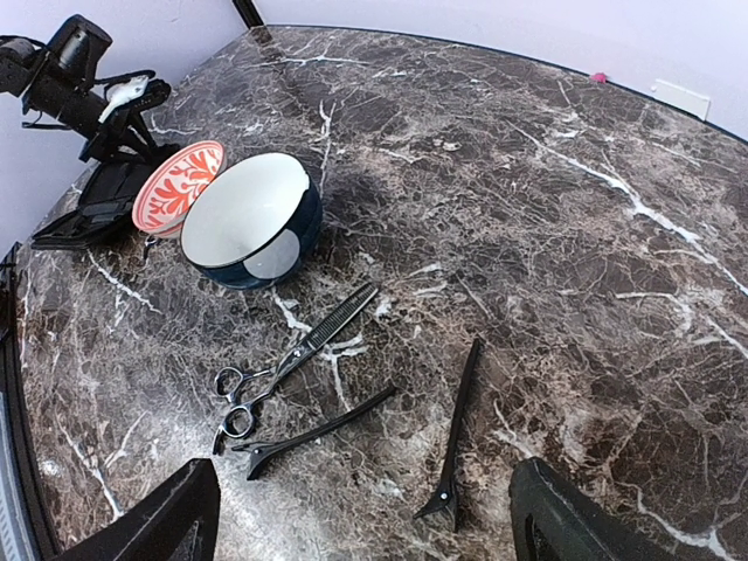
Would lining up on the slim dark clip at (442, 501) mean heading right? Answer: yes
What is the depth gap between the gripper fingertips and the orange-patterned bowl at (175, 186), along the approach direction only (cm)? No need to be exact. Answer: roughly 34 centimeters
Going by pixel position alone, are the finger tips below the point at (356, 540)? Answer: no
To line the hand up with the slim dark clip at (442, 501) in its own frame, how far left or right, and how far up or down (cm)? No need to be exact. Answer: right: 4 centimeters, down: 10 centimeters
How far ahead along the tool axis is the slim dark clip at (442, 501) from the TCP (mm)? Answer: roughly 59 millimeters
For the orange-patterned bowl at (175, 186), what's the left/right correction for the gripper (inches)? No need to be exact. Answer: left: 8 inches
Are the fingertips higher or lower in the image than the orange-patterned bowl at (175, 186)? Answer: lower
